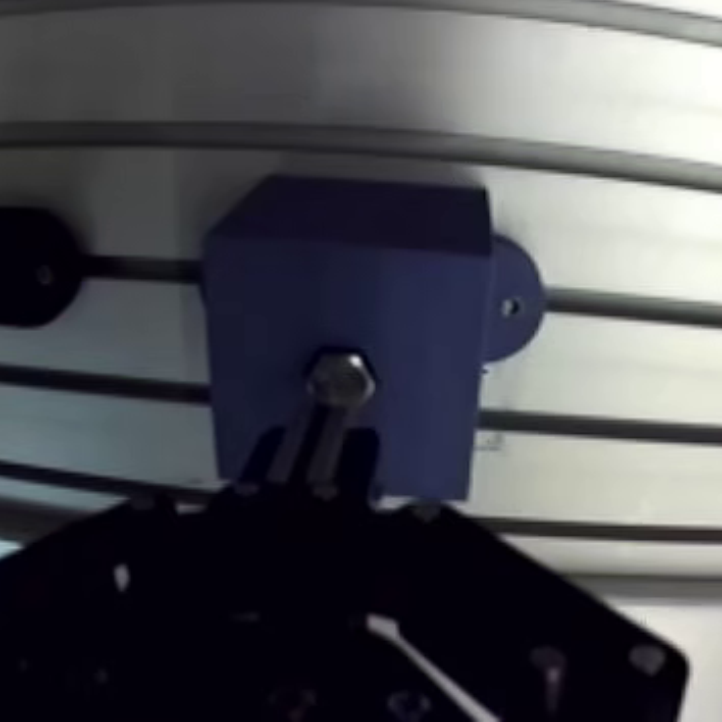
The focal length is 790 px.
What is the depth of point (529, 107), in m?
0.242
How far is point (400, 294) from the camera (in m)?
0.197
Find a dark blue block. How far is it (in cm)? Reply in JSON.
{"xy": [347, 268], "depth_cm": 19.4}
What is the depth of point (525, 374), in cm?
28.5
